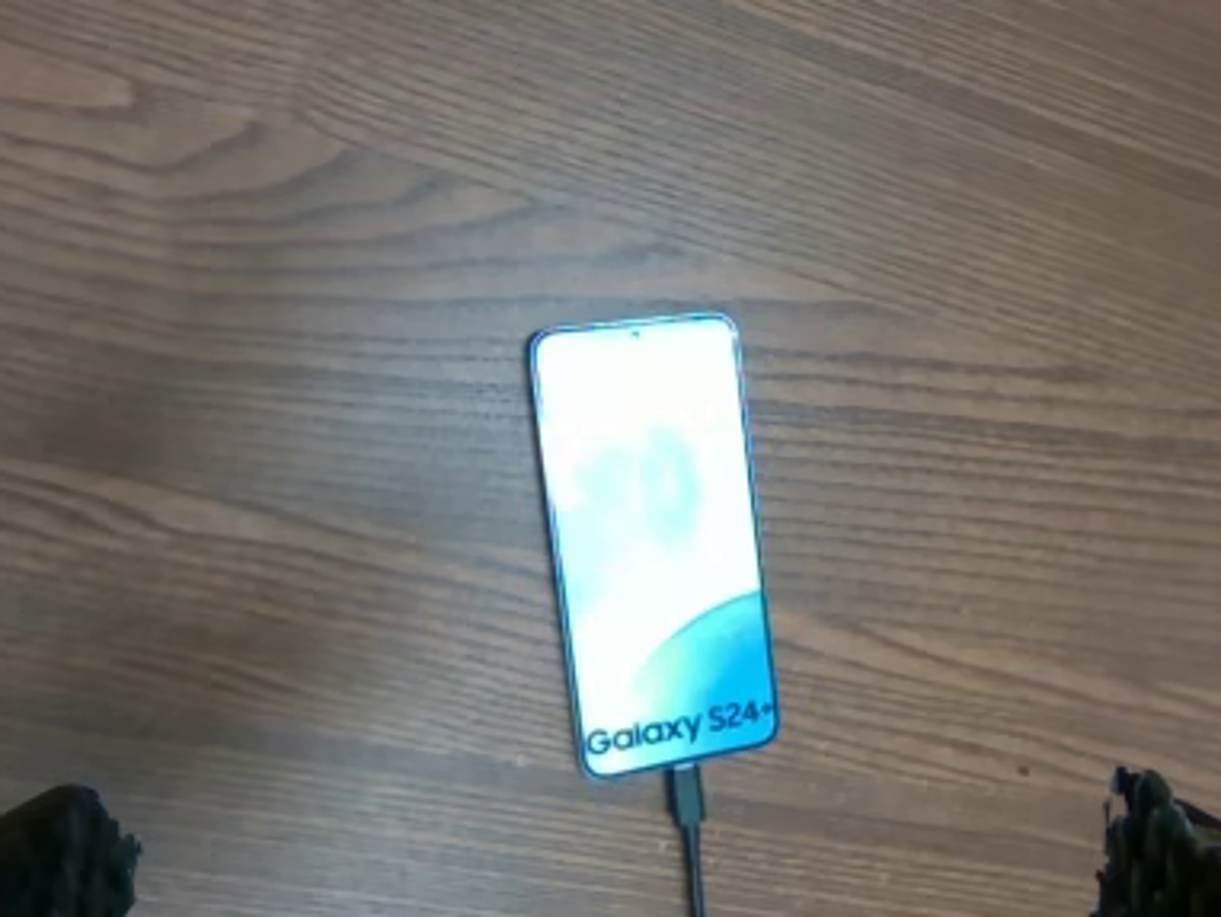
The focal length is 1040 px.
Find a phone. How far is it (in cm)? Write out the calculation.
Pixel: (637, 378)
Edges: (630, 319), (678, 761)
Size in the image = √((678 − 630)² + (761 − 319)²) = 445 px
Actual size ≈ 15.6 cm
Depth = focal length × actual size ÷ size in the image = 1040 × 15.6 ÷ 445 = 36.5 cm
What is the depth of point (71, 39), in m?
0.318
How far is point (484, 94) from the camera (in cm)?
35.3
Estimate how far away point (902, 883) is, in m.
0.405
